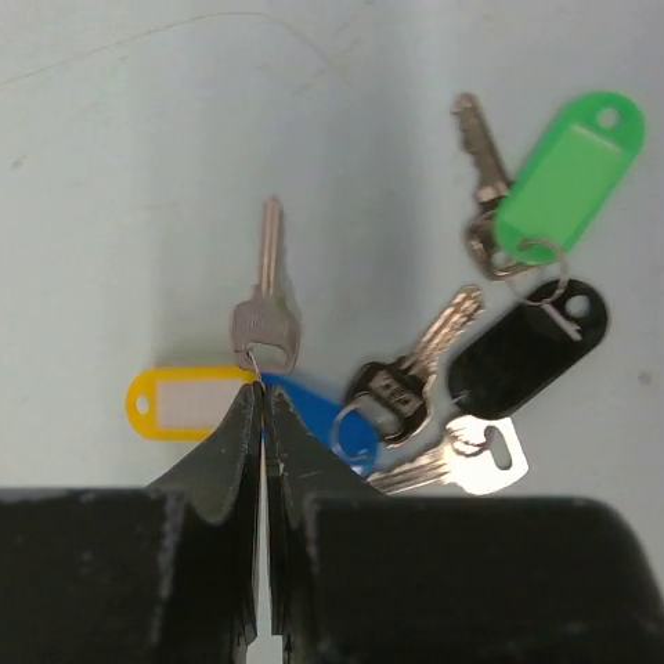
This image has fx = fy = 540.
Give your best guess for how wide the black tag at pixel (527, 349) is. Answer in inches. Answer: 1 in
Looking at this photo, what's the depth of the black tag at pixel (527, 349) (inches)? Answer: 6 in
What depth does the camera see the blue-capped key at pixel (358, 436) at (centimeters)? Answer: 17 cm
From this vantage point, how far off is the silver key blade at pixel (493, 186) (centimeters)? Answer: 16 cm
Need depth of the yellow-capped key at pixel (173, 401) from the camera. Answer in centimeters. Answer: 17 cm
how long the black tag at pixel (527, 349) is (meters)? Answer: 0.05 m
